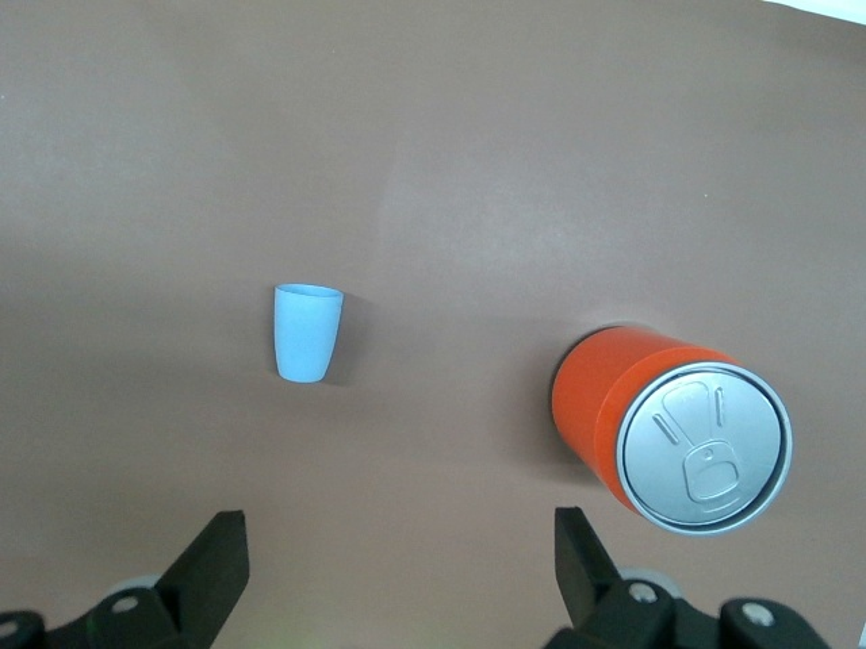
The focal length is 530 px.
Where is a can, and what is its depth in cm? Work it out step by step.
Position in the image: (681, 429)
Edges: (623, 502), (718, 352)
Size in the image = sqrt((718 - 623)**2 + (502 - 352)**2) = 178 px
True size ~ 16.7 cm
Depth = focal length * true size / size in the image = 530 * 16.7 / 178 = 49.7 cm
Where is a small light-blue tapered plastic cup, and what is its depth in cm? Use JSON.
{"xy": [307, 310], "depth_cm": 58.2}
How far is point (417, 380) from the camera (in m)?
0.669
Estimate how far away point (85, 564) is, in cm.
68.7
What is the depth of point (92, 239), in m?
0.633
